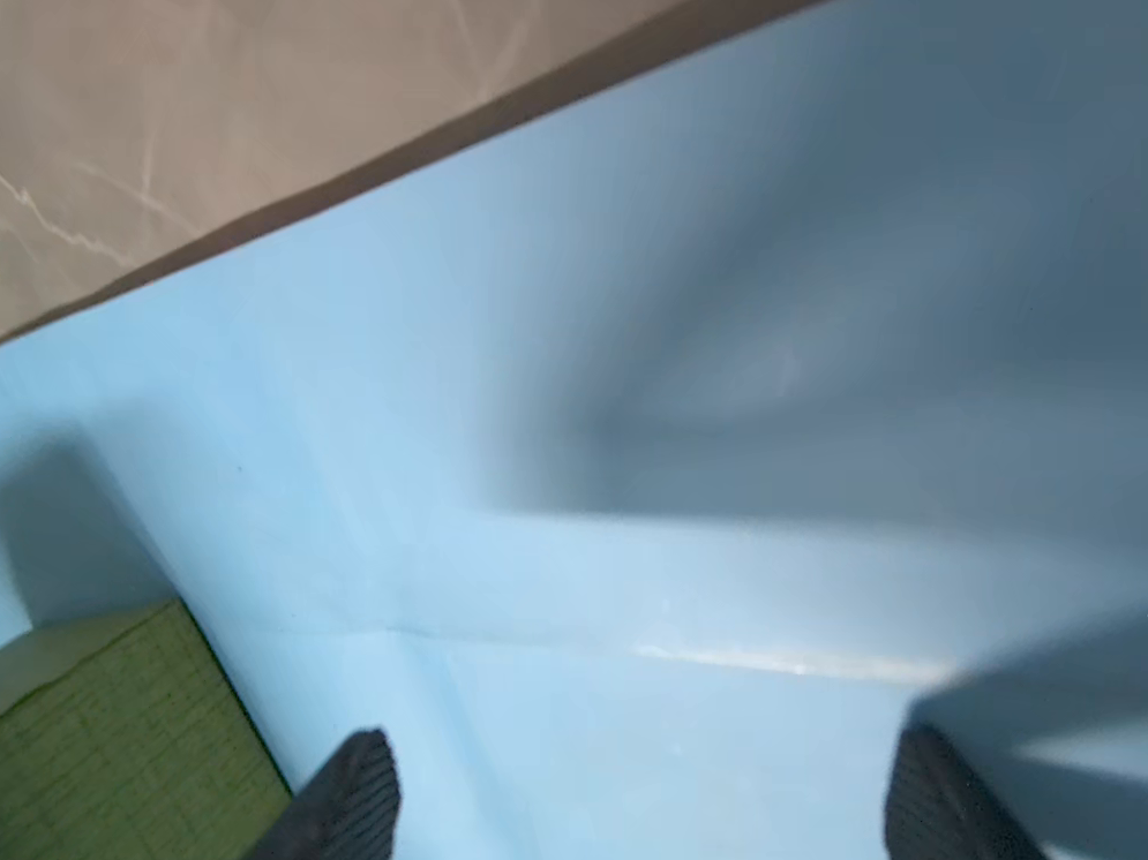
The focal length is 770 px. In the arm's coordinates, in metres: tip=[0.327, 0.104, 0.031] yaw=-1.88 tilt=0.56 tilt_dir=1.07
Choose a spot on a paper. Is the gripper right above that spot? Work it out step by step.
Paper: pixel (883, 371)
Spot straight below the gripper: (696, 668)
Offset right in the picture ≈ 0.020 m
Offset up in the picture ≈ 0.048 m
Picture right, in the arm's axes = (cos(yaw), sin(yaw)) = (cos(-1.88), sin(-1.88)) = (-0.304, -0.953)
Picture up, in the arm's axes = (-sin(yaw), cos(yaw)) = (0.953, -0.304)
Move = offset right * picture right + offset up * picture up = 0.020 * (-0.304, -0.953) + 0.048 * (0.953, -0.304) = (0.040, -0.034) m
Target = tip + move = (0.327, 0.104) + (0.040, -0.034) = (0.367, 0.070) m
Length of the move = sqrt(0.040^2 + (-0.034)^2) = 0.052 m
Lined up (within 0.02 m)? 0.052 >= 0.02, so no
